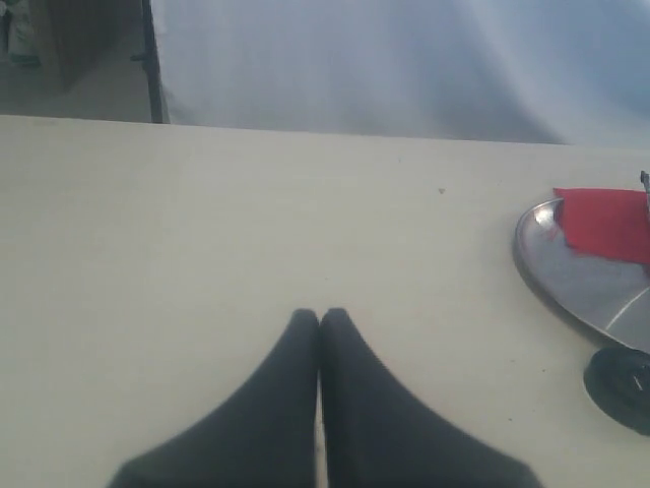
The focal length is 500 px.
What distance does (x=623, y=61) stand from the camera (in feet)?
3.584

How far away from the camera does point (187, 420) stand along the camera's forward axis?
304mm

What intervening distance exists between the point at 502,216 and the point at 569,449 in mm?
287

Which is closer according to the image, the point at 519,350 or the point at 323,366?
the point at 323,366

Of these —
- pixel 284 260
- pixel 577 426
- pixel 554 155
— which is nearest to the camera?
pixel 577 426

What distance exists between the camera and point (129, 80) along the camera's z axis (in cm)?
201.7

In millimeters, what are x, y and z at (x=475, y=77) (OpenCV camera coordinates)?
(314, -297, 1036)

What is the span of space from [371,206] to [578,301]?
21.6 cm

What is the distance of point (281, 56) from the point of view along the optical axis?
92.0 cm

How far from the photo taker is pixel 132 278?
40.8cm

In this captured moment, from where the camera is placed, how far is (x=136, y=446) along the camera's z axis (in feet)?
0.941

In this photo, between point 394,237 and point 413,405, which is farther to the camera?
point 394,237

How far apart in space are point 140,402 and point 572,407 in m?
0.284

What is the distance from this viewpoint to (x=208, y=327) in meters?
0.369

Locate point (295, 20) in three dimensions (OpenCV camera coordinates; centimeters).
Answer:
(-5.0, -35.8, 89.5)

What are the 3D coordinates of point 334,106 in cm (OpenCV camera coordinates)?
(2.2, -22.8, 98.8)

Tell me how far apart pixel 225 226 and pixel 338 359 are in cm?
40.5

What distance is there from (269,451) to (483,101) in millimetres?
1105

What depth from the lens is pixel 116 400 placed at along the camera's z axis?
31.1cm

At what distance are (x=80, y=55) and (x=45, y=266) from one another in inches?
72.77

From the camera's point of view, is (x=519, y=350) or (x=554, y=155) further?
(x=554, y=155)

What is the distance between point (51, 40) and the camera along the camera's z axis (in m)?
1.801

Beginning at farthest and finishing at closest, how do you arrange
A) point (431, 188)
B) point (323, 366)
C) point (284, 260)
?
point (431, 188) → point (284, 260) → point (323, 366)
